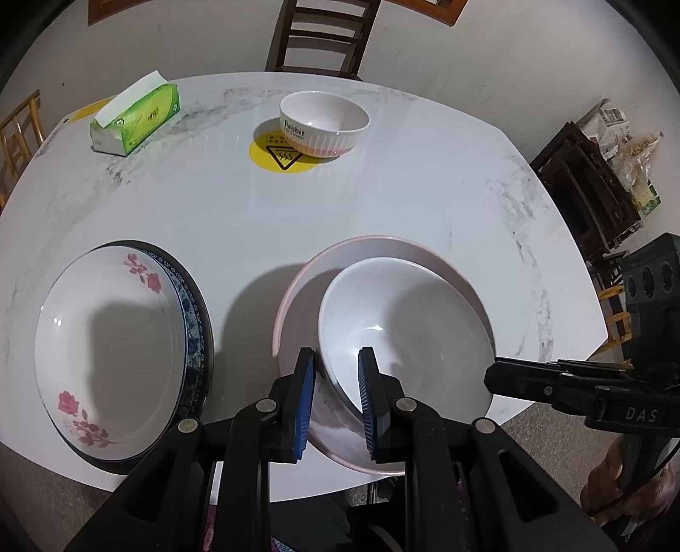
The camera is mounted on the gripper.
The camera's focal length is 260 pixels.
So how far away from us is point (423, 82) in this picture?
Around 93.6cm
Pick the nearer of point (363, 161) and point (300, 227).
Point (300, 227)
How much distance separates the camera from point (173, 429)?
Around 6.0cm
what depth is point (468, 360) at
Around 15.2cm
What's the depth of point (211, 247) in this frame?
Around 22.5cm
Distance, point (187, 469) to point (423, 82)?
Around 145.6cm
